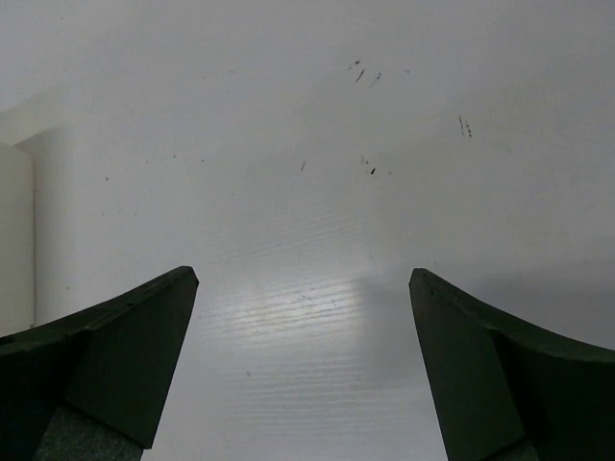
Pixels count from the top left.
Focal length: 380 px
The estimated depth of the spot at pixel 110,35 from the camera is 395 millimeters.
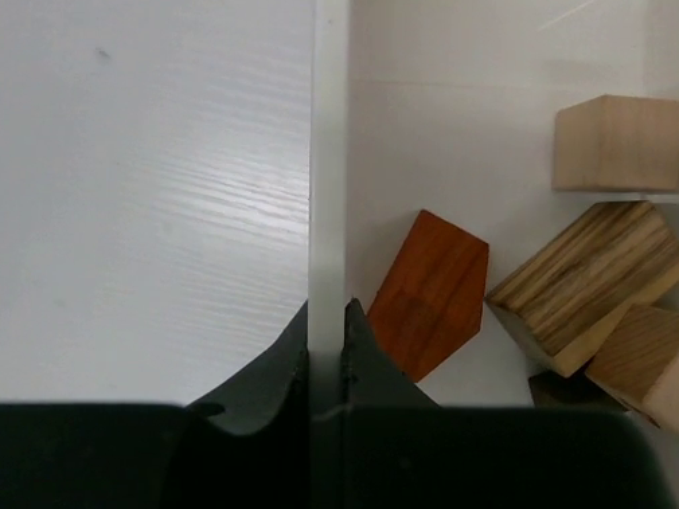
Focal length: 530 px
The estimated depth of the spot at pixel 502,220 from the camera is 212 millimeters.
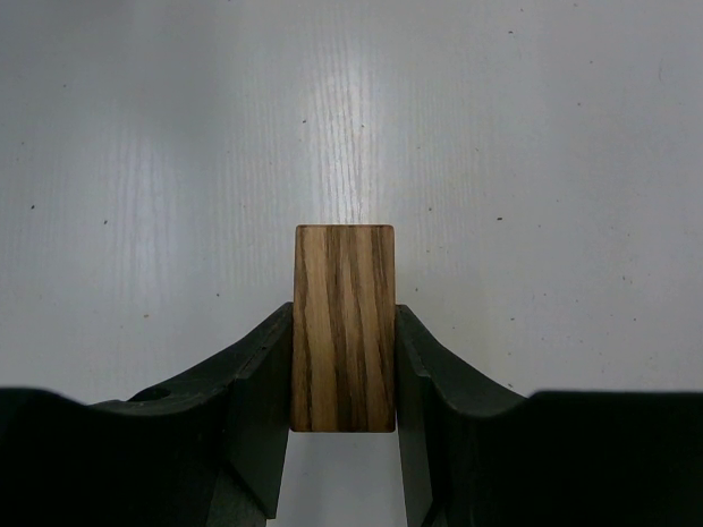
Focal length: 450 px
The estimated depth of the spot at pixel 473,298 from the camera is 217 millimeters.
